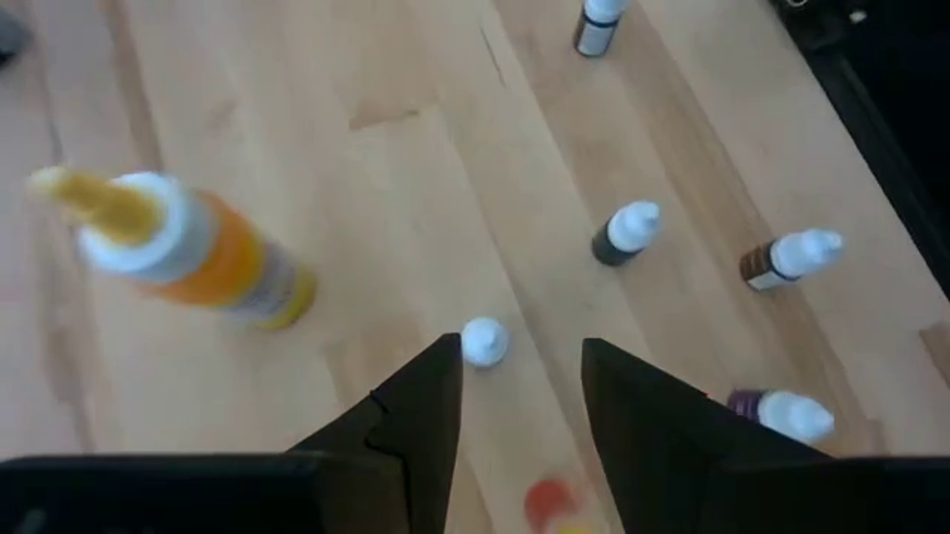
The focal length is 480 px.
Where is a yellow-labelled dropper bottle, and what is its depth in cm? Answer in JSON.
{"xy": [166, 238], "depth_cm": 11.9}
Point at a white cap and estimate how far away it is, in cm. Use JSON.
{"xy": [483, 333], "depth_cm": 17.9}
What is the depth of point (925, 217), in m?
0.227
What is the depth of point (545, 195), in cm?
22.6
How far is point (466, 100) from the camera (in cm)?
23.5
